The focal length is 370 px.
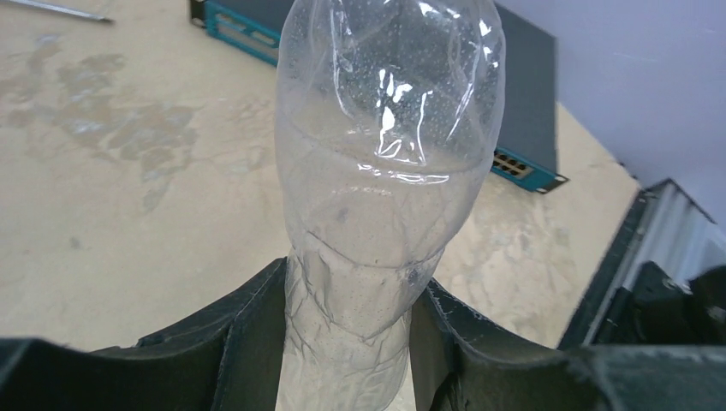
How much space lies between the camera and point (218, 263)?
313 mm

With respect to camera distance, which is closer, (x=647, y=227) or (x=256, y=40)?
(x=256, y=40)

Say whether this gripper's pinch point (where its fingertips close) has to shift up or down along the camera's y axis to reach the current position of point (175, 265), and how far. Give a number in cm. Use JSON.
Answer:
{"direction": "down", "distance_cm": 2.3}

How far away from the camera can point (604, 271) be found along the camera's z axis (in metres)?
0.476

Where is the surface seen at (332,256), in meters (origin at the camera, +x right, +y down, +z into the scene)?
(-0.008, 0.012, 0.089)

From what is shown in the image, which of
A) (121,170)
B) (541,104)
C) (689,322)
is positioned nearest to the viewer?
(121,170)

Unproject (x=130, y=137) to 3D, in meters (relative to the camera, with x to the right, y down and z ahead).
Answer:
(-0.214, -0.063, 0.331)

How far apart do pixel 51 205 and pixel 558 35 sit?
0.702 metres

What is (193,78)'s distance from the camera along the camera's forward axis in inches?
14.92

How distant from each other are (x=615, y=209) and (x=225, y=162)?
538 millimetres

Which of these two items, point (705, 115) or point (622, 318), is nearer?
point (622, 318)

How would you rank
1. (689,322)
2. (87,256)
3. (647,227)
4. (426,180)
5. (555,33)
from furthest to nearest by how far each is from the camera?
(555,33), (647,227), (689,322), (87,256), (426,180)

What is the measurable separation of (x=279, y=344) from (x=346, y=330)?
0.114 feet

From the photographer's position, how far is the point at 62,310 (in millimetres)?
262

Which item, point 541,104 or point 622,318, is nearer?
point 622,318

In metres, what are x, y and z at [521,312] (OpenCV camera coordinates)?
(0.169, 0.115, 0.403)

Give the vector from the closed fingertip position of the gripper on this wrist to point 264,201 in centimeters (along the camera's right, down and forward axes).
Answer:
(-9.0, -3.0, 20.3)

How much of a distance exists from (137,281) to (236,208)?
9.7 cm

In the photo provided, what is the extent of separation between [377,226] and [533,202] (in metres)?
0.451

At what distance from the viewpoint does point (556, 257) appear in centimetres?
45.5

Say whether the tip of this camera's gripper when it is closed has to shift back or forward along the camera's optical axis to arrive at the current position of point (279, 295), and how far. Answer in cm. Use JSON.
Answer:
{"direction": "back", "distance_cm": 2.8}

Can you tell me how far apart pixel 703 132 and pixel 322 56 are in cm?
68.8

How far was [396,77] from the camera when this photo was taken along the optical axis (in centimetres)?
8.1

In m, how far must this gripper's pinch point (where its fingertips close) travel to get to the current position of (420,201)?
0.072

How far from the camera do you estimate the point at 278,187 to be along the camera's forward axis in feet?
1.188

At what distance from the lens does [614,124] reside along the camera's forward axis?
61.6 cm

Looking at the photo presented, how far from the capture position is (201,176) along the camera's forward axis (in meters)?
0.339
